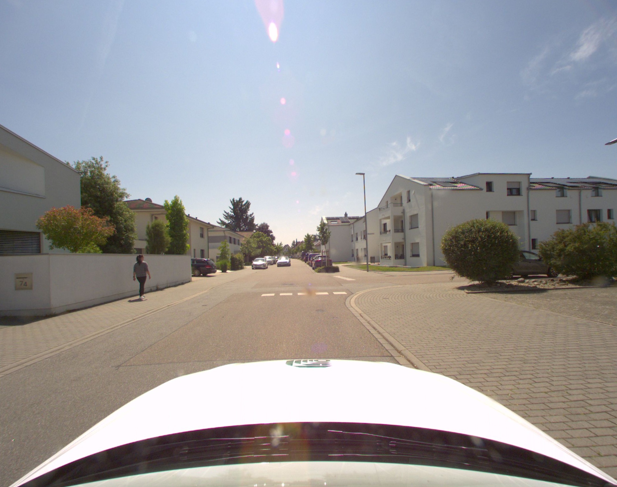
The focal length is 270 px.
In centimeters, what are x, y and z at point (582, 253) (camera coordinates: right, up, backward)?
(1015, -39, -1036)

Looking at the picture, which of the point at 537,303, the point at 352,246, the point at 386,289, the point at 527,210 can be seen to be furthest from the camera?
the point at 352,246

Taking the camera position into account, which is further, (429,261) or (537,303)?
(429,261)

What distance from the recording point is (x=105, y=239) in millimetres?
12056

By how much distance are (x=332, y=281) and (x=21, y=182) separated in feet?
47.5

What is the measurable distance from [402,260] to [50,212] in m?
28.2

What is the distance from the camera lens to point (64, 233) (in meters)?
10.2

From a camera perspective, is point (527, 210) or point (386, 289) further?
point (527, 210)

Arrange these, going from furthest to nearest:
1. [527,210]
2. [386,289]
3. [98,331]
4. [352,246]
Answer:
[352,246] > [527,210] > [386,289] > [98,331]

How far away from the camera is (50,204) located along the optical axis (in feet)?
41.0

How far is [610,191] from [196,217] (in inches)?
1840

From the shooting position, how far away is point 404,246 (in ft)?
99.5

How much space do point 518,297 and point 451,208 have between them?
20.6 m

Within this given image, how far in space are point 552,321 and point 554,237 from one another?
7740 millimetres

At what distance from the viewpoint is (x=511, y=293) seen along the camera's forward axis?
901 cm

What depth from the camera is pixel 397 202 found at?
33674 millimetres

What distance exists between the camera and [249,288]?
514 inches

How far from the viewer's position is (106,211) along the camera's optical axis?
15.9 m

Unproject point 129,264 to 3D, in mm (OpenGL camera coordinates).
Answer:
(-7544, -879, -11399)

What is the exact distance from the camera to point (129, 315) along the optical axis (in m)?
7.61

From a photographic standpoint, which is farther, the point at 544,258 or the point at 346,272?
the point at 346,272

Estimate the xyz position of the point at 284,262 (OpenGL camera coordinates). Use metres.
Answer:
(-3.71, -2.93, -41.41)

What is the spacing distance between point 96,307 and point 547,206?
36.9 meters
